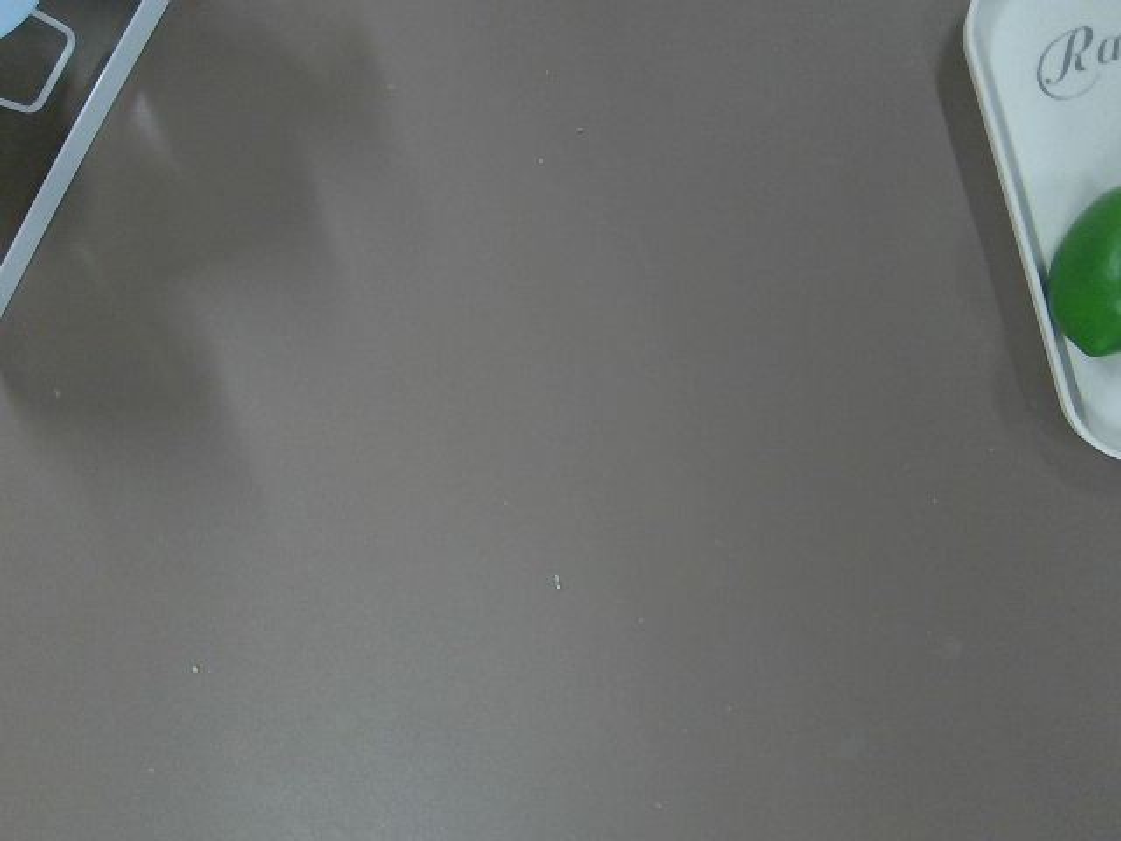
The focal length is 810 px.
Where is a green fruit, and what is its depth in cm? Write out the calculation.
Position in the image: (1093, 270)
Endpoints: (1083, 212), (1083, 353)
Size in the image = 353 − 212 = 141 px
Physical size ≈ 5.6 cm
Distance from the camera = focal length × physical size ÷ size in the image = 810 × 5.6 ÷ 141 = 32.2 cm
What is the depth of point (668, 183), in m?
0.365
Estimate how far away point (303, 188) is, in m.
0.383
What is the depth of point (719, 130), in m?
0.362
